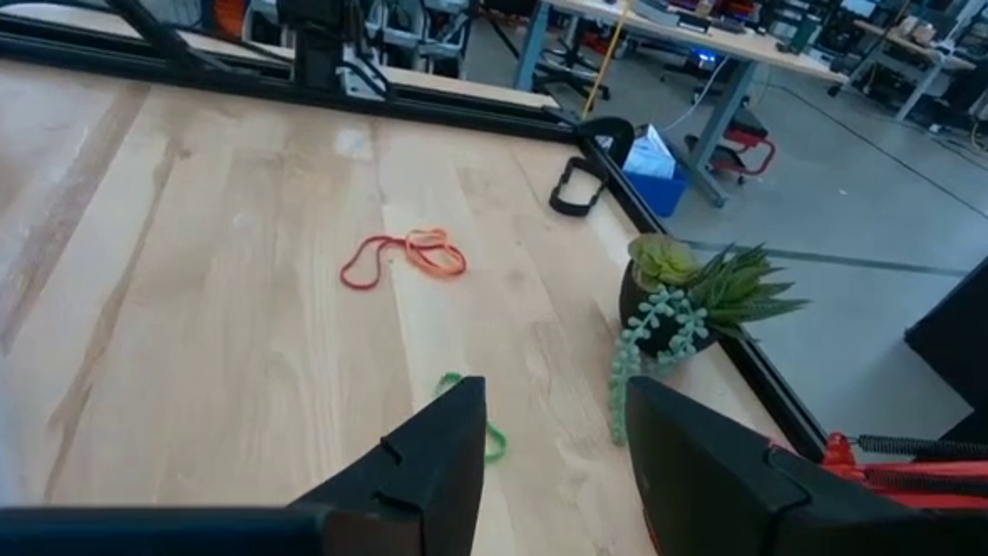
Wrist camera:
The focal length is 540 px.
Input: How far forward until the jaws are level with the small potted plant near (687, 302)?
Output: 29.9 centimetres.
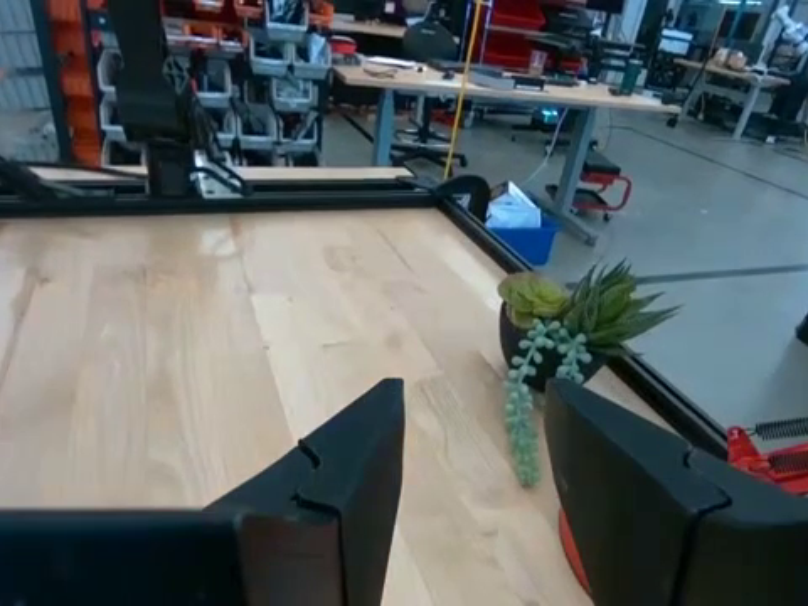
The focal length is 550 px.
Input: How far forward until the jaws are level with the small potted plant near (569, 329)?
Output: 29.4 centimetres.
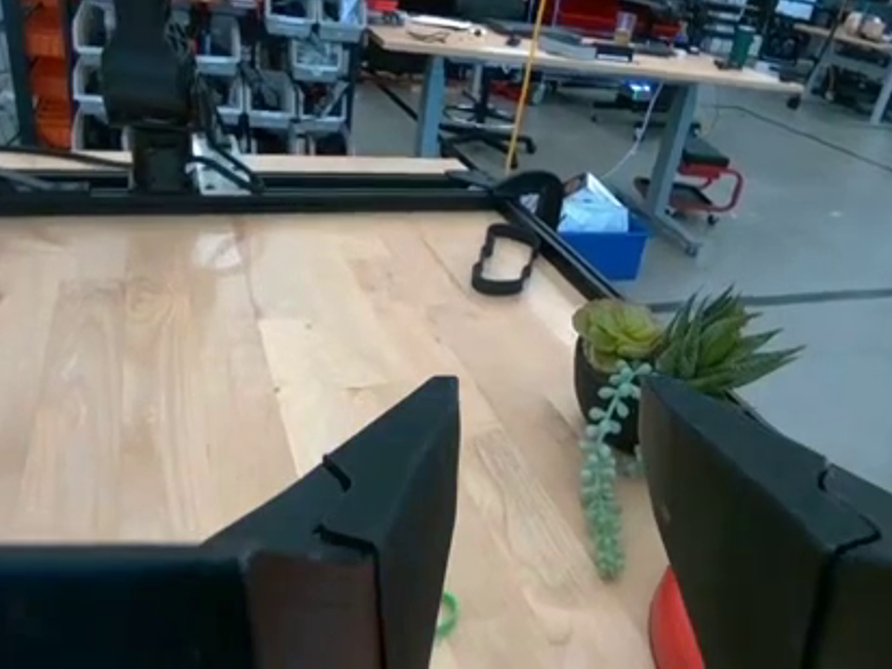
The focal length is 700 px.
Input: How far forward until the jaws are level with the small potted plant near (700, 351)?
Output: 28.9 centimetres.
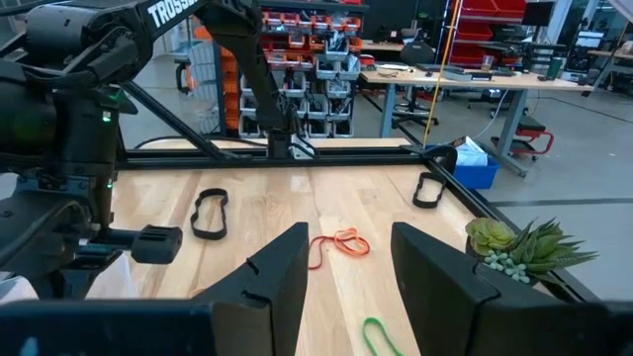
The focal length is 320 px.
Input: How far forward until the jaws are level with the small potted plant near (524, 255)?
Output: 23.3 centimetres.
